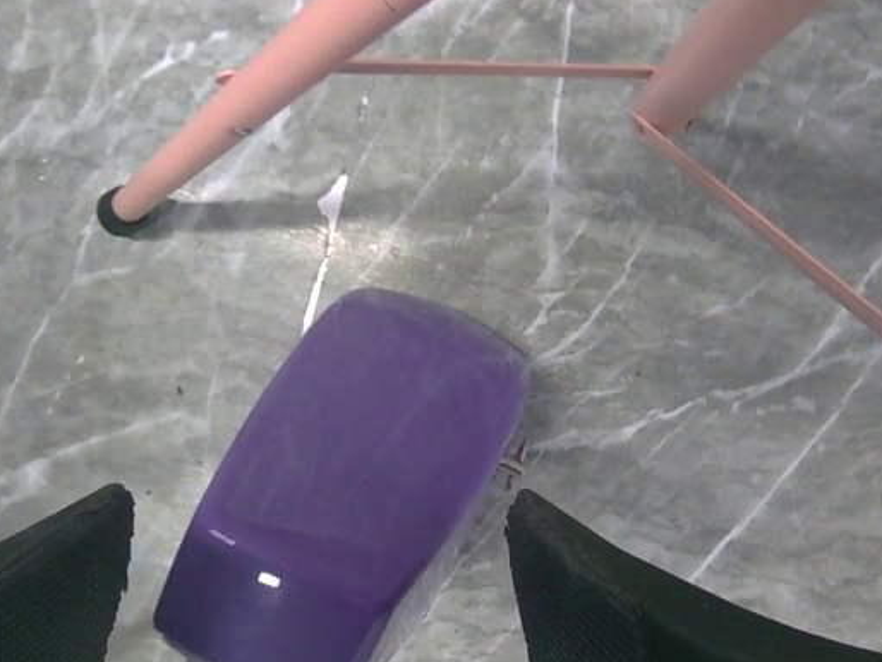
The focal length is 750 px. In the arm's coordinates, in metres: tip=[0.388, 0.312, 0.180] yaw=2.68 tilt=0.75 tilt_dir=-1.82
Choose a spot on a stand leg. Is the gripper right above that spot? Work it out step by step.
Stand leg: pixel (349, 33)
Where the gripper would land: (315, 496)
Offset right in the image: about 0.008 m
Offset up in the image: about 0.088 m
Image right, in the arm's axes = (cos(yaw), sin(yaw)) = (cos(2.68), sin(2.68)) = (-0.895, 0.445)
Image up, in the arm's axes = (-sin(yaw), cos(yaw)) = (-0.445, -0.895)
Move = offset right * image right + offset up * image up = 0.008 * (-0.895, 0.445) + 0.088 * (-0.445, -0.895) = (-0.046, -0.075) m
Goal = tip + move = (0.388, 0.312) + (-0.046, -0.075) = (0.342, 0.237) m
Distance to move = sqrt((-0.046)^2 + (-0.075)^2) = 0.088 m
Lined up (within 0.02 m)? 0.088 >= 0.02, so no
